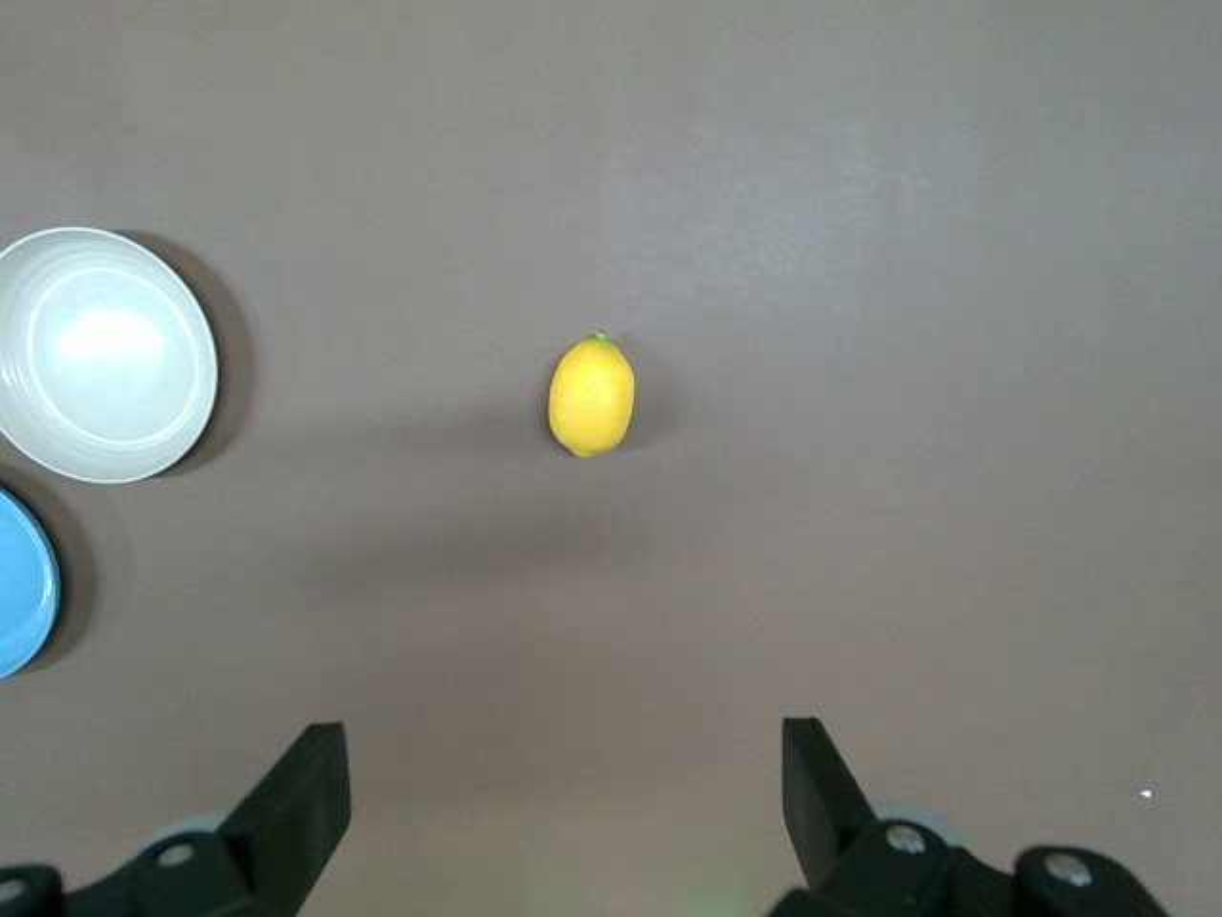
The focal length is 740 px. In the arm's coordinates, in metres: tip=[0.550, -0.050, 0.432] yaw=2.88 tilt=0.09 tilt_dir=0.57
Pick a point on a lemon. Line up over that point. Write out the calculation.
Lemon: at (592, 400)
Going straight down, the gripper lands at: (631, 436)
Gap right in the image ≈ -0.025 m
Gap up in the image ≈ 0.036 m
Image right, in the arm's axes = (cos(yaw), sin(yaw)) = (cos(2.88), sin(2.88)) = (-0.966, 0.259)
Image up, in the arm's axes = (-sin(yaw), cos(yaw)) = (-0.259, -0.966)
Move = gap right · image right + gap up · image up = -0.025 · (-0.966, 0.259) + 0.036 · (-0.259, -0.966) = (0.015, -0.041) m
New position = tip + move = (0.550, -0.050) + (0.015, -0.041) = (0.565, -0.091) m
Distance to move = √(0.015² + (-0.041)²) = 0.044 m
Lined up to begin with (within 0.02 m)? 0.044 ≥ 0.02, so no
